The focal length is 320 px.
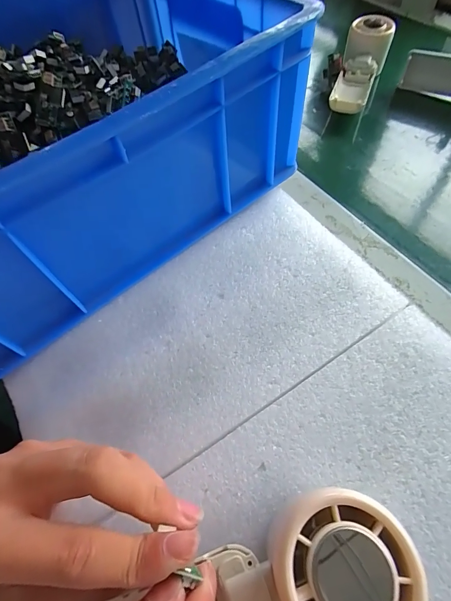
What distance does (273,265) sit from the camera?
26.3cm

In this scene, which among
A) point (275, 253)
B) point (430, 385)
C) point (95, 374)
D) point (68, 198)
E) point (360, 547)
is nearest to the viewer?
point (360, 547)

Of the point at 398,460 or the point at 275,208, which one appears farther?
the point at 275,208

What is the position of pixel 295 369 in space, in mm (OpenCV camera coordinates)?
(47, 46, 217)

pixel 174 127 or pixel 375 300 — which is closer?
pixel 174 127

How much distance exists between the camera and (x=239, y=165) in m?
0.29

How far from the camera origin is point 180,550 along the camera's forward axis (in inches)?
4.79

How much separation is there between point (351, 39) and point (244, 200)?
1.076ft

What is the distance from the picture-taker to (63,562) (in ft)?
0.38

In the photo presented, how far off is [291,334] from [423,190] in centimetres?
43.1

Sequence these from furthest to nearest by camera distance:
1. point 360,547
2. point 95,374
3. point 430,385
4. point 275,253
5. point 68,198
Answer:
point 275,253, point 95,374, point 430,385, point 68,198, point 360,547

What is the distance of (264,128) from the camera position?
0.846ft

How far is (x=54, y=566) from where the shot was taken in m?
0.12

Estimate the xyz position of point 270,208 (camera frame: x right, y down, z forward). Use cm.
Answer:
(4.0, -8.3, 29.1)

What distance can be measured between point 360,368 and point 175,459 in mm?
131

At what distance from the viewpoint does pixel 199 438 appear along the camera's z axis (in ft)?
0.65

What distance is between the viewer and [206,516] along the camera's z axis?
17.8cm

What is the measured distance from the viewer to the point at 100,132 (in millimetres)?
161

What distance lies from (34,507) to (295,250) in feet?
0.76

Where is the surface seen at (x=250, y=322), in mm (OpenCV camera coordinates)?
(18, 16, 237)

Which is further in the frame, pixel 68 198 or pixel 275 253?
pixel 275 253

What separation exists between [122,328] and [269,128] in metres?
0.20

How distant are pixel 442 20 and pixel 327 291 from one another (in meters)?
0.60
